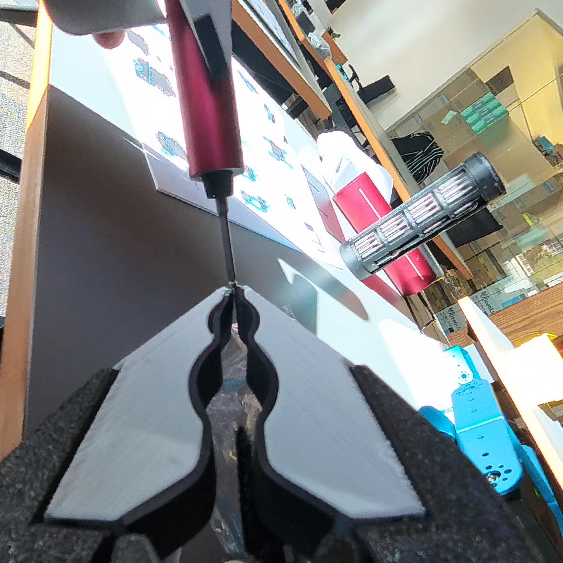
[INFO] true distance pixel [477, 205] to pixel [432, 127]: 534.4cm.
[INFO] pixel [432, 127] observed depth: 532.4cm.
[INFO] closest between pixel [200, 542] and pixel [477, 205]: Pixel [200, 542].
